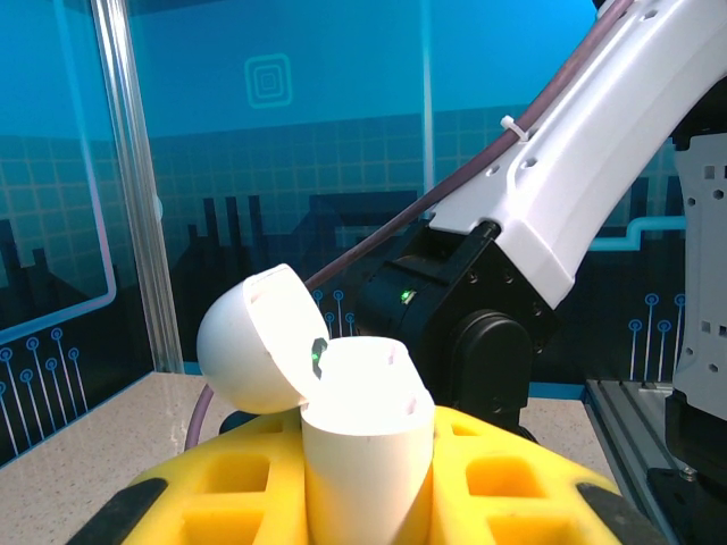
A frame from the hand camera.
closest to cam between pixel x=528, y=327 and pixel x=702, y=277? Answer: Pixel x=528, y=327 is closer to the camera.
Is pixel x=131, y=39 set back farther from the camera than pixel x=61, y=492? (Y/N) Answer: Y.
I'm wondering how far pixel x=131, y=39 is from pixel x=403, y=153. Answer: Best guess: 49.1 centimeters.
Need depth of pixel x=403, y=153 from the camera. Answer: Pixel x=403, y=153 sits about 66.0 centimeters away.
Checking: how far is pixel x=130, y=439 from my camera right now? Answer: Depth: 57.9 centimeters.
